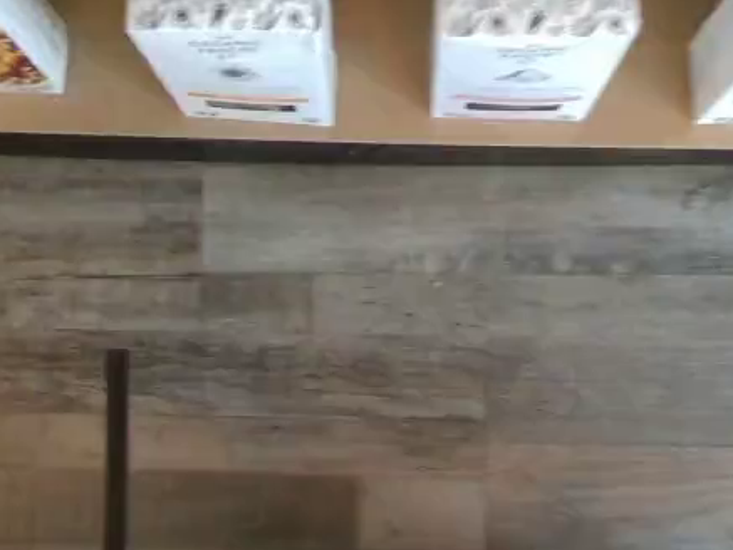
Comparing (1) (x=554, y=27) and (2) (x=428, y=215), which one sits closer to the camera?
(1) (x=554, y=27)

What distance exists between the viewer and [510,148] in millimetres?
827

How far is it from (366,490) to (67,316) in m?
0.301

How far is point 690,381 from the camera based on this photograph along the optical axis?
852 mm

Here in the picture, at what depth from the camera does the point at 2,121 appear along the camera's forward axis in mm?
829

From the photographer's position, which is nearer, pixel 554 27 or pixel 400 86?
pixel 554 27

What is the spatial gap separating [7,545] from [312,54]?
0.493 metres

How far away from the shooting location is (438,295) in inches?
34.20

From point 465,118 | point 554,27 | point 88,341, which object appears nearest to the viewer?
point 554,27

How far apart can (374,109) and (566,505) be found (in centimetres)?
36.1

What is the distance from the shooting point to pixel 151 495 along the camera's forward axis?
850 millimetres

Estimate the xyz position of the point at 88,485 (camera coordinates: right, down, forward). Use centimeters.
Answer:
(-23.9, 18.0, 85.3)

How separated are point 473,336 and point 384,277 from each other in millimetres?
91

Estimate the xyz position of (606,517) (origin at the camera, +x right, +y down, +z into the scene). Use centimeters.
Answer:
(19.8, 20.0, 83.5)

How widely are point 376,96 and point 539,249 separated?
191 mm

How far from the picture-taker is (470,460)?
2.771 feet

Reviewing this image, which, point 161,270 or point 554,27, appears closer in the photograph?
point 554,27

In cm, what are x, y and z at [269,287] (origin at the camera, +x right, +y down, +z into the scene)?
(-8.5, 1.1, 87.5)

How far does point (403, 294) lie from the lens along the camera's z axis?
0.870 metres

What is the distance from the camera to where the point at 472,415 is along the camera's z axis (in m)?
0.851

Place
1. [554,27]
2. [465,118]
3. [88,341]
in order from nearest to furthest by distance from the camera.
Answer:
[554,27] → [465,118] → [88,341]

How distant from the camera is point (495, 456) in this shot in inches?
33.25

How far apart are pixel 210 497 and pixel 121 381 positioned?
0.415 feet
